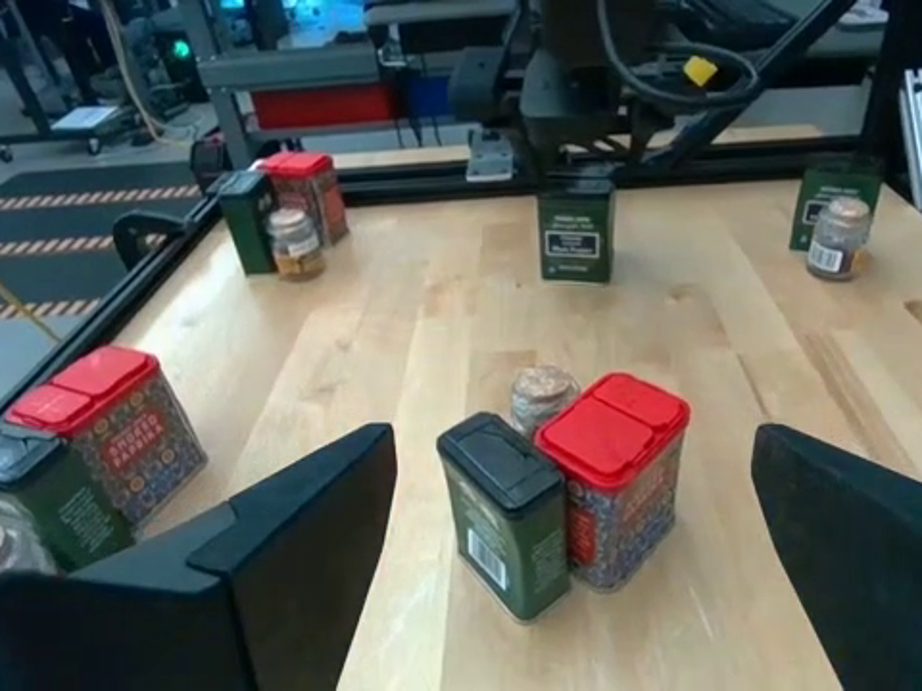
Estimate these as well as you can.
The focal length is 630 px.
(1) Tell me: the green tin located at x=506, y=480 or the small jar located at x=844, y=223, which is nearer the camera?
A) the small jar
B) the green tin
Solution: B
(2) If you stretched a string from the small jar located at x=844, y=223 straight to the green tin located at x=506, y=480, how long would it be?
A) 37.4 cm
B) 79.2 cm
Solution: A
